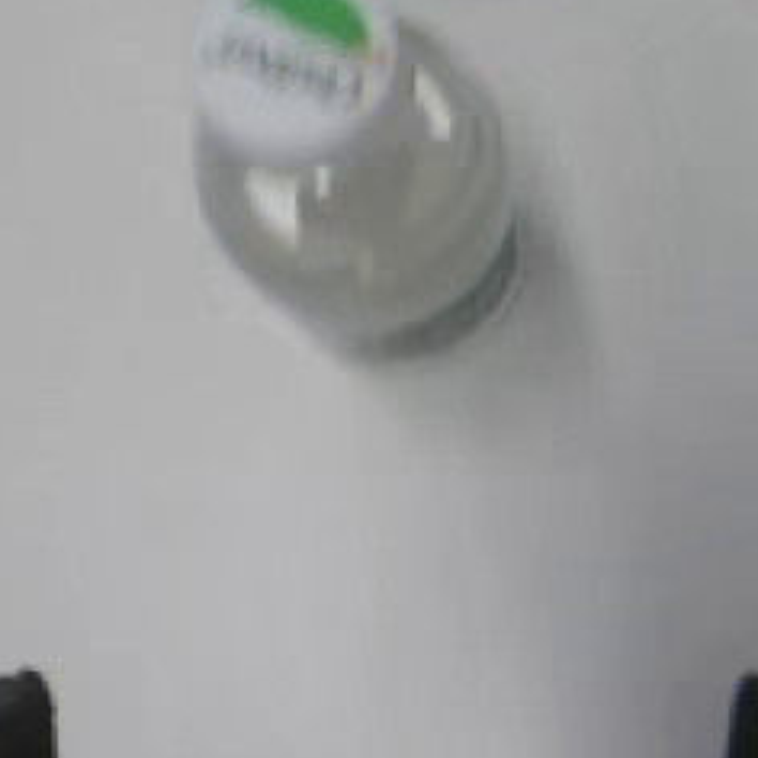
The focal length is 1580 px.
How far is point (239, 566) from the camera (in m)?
0.391
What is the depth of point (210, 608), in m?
0.391
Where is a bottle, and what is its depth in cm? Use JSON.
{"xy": [351, 152], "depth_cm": 22.7}
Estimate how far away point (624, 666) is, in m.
0.376
